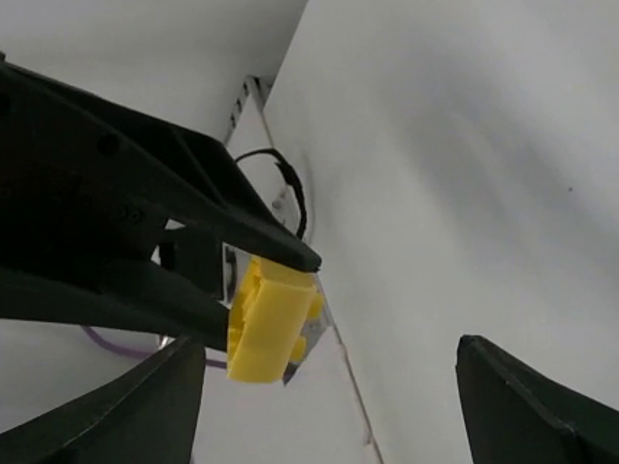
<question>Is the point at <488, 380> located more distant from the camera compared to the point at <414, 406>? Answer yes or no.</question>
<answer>no</answer>
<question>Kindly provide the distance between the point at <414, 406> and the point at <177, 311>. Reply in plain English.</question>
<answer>Roughly 30.3cm in a straight line.</answer>
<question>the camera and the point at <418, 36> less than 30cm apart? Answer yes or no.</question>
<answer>no</answer>
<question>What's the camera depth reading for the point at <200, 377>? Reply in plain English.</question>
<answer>Its depth is about 14.3cm.</answer>
